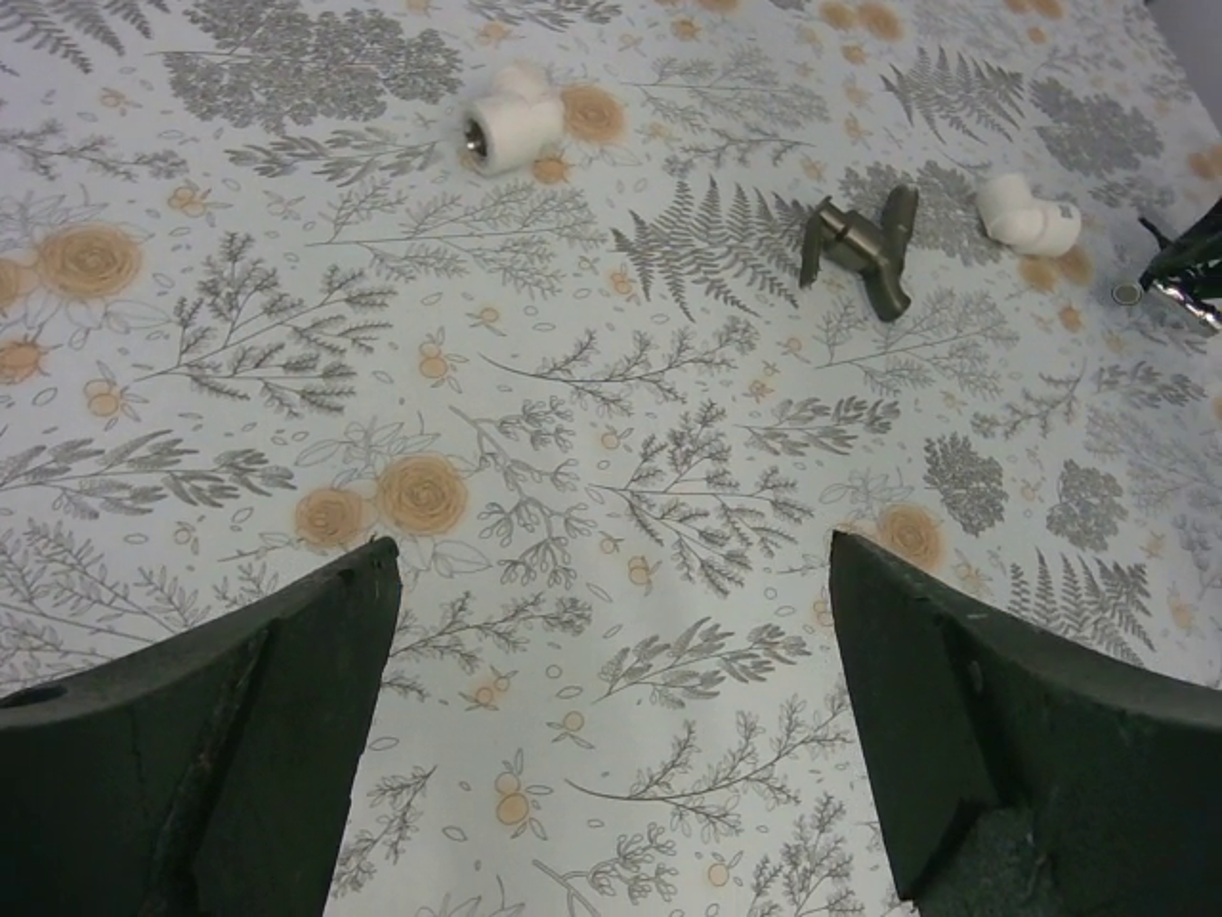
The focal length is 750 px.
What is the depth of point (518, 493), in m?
0.35
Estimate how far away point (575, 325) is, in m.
0.40
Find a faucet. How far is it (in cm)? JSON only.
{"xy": [871, 249], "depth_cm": 45.4}
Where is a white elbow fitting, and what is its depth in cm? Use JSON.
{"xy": [1037, 228], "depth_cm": 50.5}
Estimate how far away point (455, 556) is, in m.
0.33
